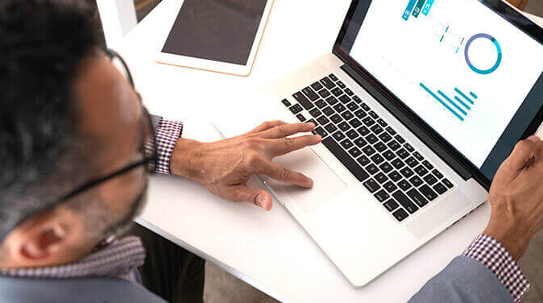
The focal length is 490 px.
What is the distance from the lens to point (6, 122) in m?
0.41

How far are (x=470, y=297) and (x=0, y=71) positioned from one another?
2.36 ft

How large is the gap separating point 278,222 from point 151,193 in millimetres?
243

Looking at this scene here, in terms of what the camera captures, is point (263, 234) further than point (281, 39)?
No

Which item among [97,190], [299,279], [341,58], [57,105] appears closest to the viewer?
[57,105]

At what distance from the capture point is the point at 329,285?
0.82 meters

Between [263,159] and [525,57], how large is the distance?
17.8 inches

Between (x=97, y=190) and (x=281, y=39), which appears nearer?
(x=97, y=190)

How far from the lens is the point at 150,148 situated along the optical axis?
2.12ft

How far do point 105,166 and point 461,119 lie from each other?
65cm

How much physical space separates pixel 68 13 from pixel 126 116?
115mm

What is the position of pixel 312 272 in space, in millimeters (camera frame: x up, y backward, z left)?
(-204, -833, -69)

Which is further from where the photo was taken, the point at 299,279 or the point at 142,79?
the point at 142,79

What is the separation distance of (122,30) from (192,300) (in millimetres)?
1178

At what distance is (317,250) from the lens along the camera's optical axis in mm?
855

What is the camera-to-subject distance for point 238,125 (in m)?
1.01

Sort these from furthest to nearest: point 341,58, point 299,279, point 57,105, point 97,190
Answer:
point 341,58 > point 299,279 > point 97,190 > point 57,105

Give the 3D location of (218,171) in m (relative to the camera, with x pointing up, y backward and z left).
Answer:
(-0.04, -0.89, 0.10)

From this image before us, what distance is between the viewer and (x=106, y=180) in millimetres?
522

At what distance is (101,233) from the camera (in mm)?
574

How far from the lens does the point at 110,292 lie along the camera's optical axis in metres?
0.60

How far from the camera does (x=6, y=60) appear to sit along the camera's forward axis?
1.35 feet

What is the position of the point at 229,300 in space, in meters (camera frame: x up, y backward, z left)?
(-0.49, -1.61, 0.14)
